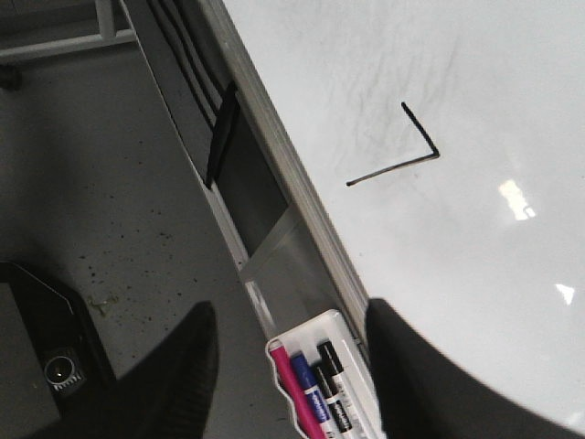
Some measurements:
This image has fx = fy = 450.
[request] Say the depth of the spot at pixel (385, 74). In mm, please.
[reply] 298 millimetres.
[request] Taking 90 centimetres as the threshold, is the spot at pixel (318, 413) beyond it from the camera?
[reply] No.
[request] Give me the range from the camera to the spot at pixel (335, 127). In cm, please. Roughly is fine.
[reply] 32 centimetres.
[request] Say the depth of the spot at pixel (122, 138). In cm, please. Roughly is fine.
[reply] 118 centimetres.
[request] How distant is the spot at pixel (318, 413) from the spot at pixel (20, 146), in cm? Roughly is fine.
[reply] 103 centimetres.
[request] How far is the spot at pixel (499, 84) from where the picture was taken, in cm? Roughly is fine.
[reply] 26 centimetres.
